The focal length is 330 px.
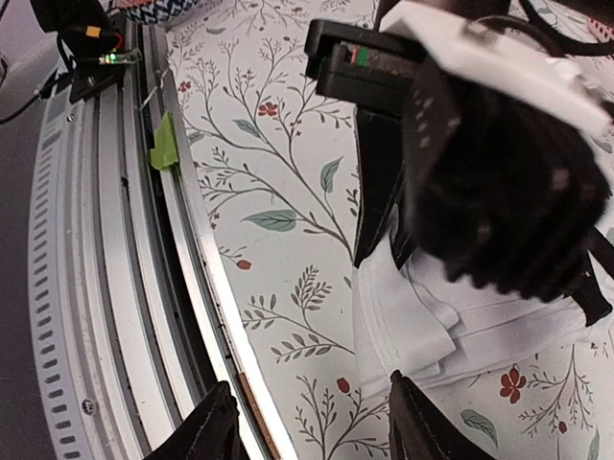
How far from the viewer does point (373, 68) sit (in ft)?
0.324

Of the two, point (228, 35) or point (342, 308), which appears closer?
point (342, 308)

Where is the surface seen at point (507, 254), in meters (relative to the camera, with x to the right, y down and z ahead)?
(0.028, 0.004, 0.040)

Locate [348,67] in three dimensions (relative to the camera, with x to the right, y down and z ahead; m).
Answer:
(0.013, -0.053, 0.100)

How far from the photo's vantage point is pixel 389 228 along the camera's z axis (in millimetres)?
139

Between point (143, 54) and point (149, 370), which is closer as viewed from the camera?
point (149, 370)

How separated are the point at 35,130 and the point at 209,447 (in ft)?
1.304

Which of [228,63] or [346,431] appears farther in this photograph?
[228,63]

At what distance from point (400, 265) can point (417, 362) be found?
4.7 cm

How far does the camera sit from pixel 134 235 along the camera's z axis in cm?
20.7

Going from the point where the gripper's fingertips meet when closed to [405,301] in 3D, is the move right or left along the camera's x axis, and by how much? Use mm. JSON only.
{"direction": "right", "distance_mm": 42}

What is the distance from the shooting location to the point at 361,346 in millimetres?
134

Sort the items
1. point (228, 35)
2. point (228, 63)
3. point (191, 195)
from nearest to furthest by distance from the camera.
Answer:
point (191, 195) < point (228, 63) < point (228, 35)

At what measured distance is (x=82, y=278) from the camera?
0.629 feet

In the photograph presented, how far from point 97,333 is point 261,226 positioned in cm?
13.2

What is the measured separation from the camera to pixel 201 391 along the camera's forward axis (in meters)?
0.172

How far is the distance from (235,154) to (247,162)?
1.2 cm

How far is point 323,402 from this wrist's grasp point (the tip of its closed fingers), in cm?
7.0

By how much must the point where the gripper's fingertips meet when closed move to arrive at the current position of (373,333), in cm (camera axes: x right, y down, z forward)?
(2.6, -0.8, 3.7)

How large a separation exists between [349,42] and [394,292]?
0.104 m

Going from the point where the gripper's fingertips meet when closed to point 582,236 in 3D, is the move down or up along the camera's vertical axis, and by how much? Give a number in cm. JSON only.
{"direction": "up", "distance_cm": 5.1}

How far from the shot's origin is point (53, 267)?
7.82 inches

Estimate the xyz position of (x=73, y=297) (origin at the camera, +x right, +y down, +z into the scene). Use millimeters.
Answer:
(-167, 49, 187)

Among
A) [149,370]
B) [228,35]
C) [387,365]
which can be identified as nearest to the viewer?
[387,365]

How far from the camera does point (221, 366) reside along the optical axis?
0.182 meters

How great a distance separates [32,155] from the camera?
25.9cm

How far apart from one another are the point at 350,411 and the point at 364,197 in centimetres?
10.8
